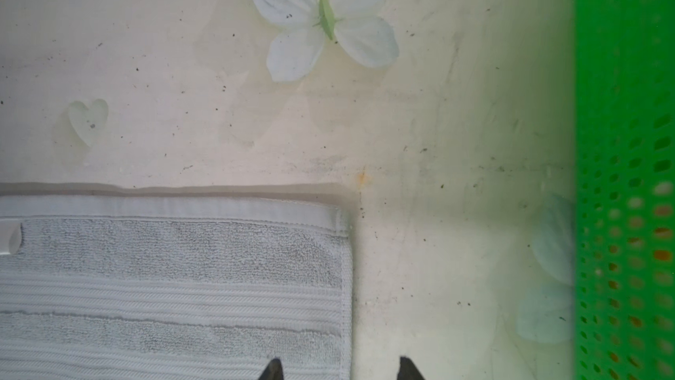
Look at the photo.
In this image, the towel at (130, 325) sits on the gripper's left.
The arm's lateral step to align the jaws with the green basket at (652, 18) is 11.7 centimetres right.
The forward distance from the fingertips along the tool axis to the green basket is 5.7 centimetres.
The range from the camera to the towel is 19.0 centimetres.
In the gripper frame, the vertical correction needed to align with the green basket is 10.6 centimetres up.
